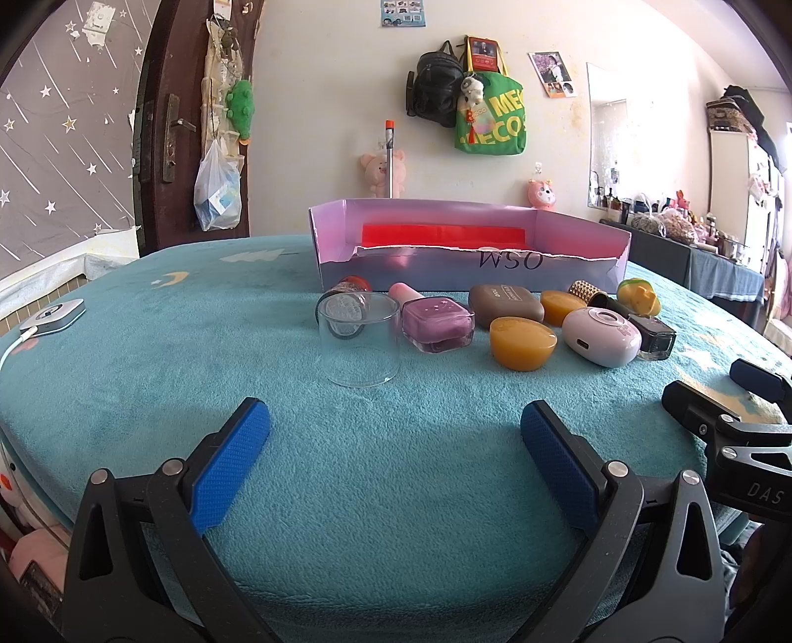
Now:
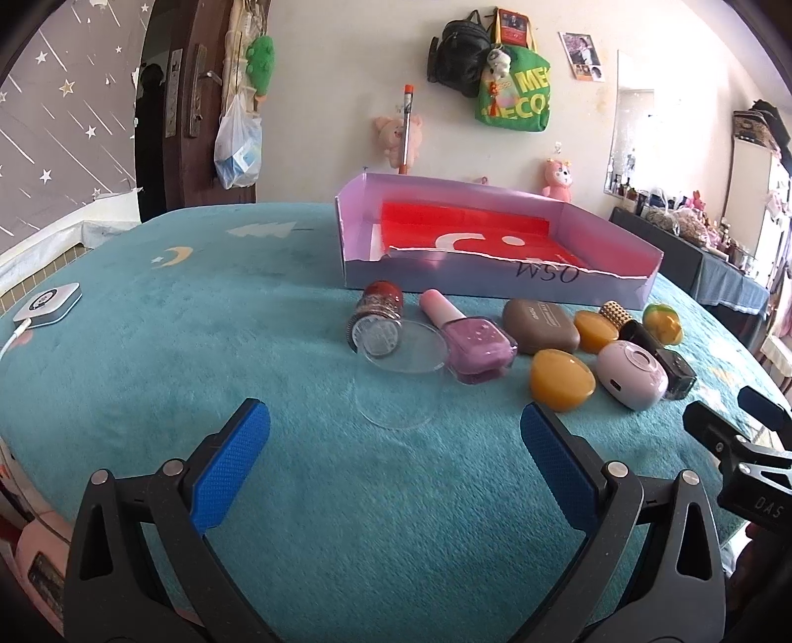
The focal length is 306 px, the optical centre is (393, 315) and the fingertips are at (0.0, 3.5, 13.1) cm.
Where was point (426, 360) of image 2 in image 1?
[388, 333]
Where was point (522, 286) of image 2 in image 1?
[488, 276]
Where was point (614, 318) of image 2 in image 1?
[582, 294]
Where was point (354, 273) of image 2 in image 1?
[329, 274]
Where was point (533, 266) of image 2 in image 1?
[494, 254]
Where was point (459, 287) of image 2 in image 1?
[430, 284]
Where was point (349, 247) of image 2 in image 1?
[324, 252]
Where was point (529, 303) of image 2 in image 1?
[492, 286]
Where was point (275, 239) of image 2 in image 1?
[264, 262]
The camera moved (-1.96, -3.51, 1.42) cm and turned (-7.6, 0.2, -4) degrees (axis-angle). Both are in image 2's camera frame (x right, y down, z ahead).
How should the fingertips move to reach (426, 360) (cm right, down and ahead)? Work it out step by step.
Match in image 1: (388, 333)
Lens distortion: small
With the camera's turn undone = (388, 333) rotated by (7.6, -0.2, 4) degrees = (387, 292)
Parallax in y = 292 - 360 = -68 px
Pixels from centre = 292 - 315 = -23 px
Depth = (focal length · move down - pixels from centre · move ahead) / parallax = (306 · (-3.51) - (-23) · 1.42) / (-68) = (-1074.06 - (-32.66)) / (-68) = -1041.4 / (-68) = 15.3 cm
Right of the camera = (x - centre x) · depth / focal length = (426 - 393) · 15.3 / 306 = 1.7 cm
Down from the camera = (y - centre y) · depth / focal length = (360 - 315) · 15.3 / 306 = 2.2 cm
From the fingertips = (right, down, depth) - fingertips = (1.7, 2.2, 15.3) - (0.0, 3.5, 13.1) = (1.7, -1.3, 2.2) cm
Is that point where the fingertips would close? no
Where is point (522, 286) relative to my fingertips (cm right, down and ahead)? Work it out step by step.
Match in image 1: (488, 276)
Lens distortion: small
With the camera's turn undone = (488, 276) rotated by (7.6, -0.2, 4) degrees = (493, 241)
Parallax in y = 241 - 286 = -45 px
Pixels from centre = 241 - 315 = -74 px
Depth = (focal length · move down - pixels from centre · move ahead) / parallax = (306 · (-3.51) - (-74) · 1.42) / (-45) = (-1074.06 - (-105.08)) / (-45) = -968.98 / (-45) = 21.5 cm
Right of the camera ≈ 9.7 cm
Down from the camera ≈ -2.2 cm
From the fingertips = (right, down, depth) - fingertips = (9.7, -2.2, 21.5) - (0.0, 3.5, 13.1) = (9.7, -5.7, 8.4) cm
Is that point where the fingertips would close? no
